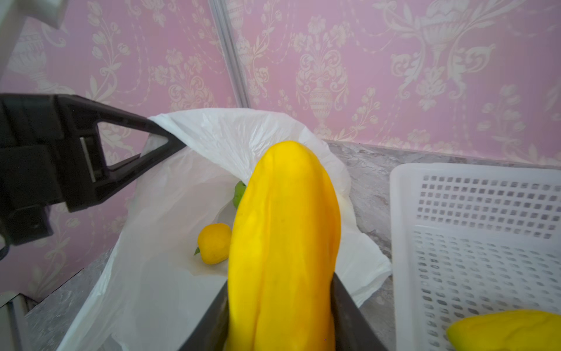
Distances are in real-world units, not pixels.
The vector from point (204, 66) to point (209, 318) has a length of 28.5 inches.
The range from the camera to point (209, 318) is 2.6 inches.
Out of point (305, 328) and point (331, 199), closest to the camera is point (305, 328).
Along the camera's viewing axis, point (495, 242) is 12.0 inches out.
